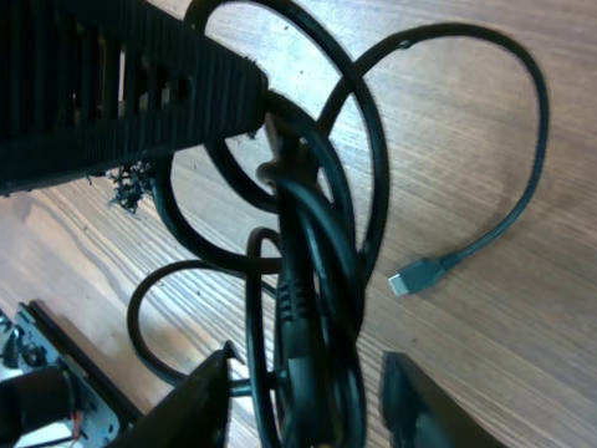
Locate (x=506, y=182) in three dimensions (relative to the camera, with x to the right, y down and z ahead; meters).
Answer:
(0.139, -0.028, 0.263)

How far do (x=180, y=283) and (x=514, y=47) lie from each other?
35.2 centimetres

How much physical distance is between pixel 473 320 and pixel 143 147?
253 mm

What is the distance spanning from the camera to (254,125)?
0.09m

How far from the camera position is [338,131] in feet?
1.07

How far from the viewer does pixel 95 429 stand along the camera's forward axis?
1.445ft

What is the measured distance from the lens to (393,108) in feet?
0.99

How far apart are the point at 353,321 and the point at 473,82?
0.778ft

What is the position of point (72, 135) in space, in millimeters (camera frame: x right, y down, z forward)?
(-49, -19, 88)

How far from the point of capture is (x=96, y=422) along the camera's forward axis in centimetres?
44.0

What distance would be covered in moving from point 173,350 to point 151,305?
55 millimetres

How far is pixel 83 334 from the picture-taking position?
1.642 ft

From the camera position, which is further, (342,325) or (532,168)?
(532,168)

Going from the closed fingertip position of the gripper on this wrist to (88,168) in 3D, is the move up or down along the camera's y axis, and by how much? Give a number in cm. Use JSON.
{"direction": "up", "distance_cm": 4.7}

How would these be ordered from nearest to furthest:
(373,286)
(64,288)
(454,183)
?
1. (454,183)
2. (373,286)
3. (64,288)

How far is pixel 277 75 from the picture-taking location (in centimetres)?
35.6

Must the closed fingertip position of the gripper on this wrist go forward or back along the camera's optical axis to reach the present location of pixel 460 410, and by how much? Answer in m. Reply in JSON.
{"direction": "back", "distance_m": 0.029}

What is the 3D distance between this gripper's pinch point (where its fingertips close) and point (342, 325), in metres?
0.01

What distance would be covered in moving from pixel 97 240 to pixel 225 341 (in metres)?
0.22

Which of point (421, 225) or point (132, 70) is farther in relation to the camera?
point (421, 225)

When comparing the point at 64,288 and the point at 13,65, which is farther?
the point at 64,288

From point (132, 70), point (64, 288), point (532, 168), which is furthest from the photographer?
point (64, 288)

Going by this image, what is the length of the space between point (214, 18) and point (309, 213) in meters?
0.37

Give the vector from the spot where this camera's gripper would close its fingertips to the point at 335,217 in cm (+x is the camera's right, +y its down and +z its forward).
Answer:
(0.6, -3.6, 0.3)

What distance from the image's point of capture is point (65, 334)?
51.8cm

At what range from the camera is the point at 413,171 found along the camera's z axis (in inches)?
11.61

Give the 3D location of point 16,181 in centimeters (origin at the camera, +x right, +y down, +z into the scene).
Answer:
(-6.1, -0.9, 8.8)
